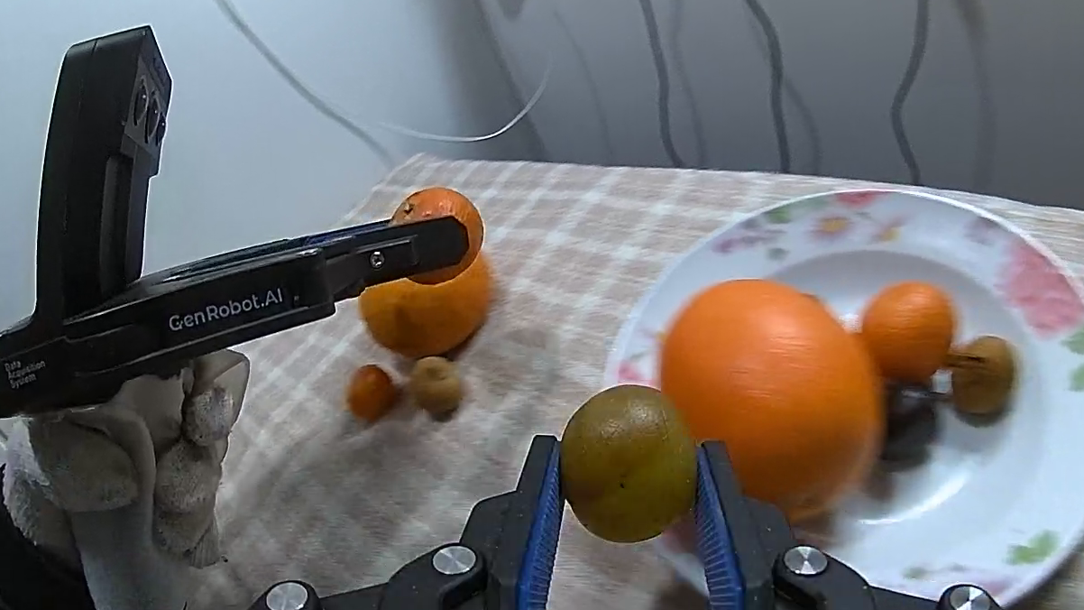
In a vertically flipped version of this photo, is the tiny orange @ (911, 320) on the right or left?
Right.
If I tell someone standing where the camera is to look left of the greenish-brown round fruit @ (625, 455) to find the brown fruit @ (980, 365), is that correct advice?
No.
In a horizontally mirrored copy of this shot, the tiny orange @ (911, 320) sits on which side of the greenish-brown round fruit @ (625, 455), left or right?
Left.
